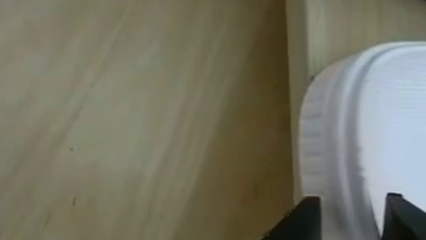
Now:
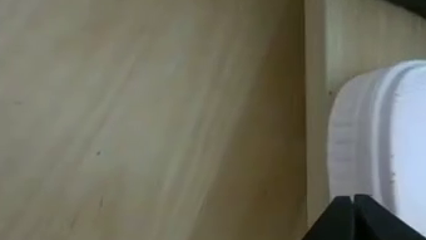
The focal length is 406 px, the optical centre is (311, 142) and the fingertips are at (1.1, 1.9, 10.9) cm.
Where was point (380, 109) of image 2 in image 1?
[348, 98]
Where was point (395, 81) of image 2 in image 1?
[366, 65]
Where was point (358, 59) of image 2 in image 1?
[345, 42]
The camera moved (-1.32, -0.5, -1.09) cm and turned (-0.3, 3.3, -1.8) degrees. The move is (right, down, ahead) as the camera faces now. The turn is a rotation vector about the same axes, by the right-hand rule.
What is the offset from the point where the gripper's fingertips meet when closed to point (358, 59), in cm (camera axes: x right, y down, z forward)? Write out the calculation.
In image 1: (345, 42)
Lens distortion: small
With the camera's turn undone = (345, 42) rotated by (0.3, -3.3, 1.8) degrees = (325, 41)
Disparity in x = 325 - 358 = -33 px
Pixels from centre = 325 - 311 = 14 px
Depth = (focal length * move right - pixels from centre * move ahead) / disparity = (406 * (-1.32) - 14 * (-1.09)) / (-33) = (-535.92 - (-15.26)) / (-33) = -520.66 / (-33) = 15.8 cm
Right of the camera = (x - centre x) * depth / focal length = (358 - 311) * 15.8 / 406 = 1.8 cm
Down from the camera = (y - centre y) * depth / focal length = (59 - 142) * 15.8 / 406 = -3.2 cm
From the fingertips = (right, down, depth) - fingertips = (1.8, -3.2, 15.8) - (1.1, 1.9, 10.9) = (0.7, -5.1, 4.9) cm
Is that point where the fingertips would close? no
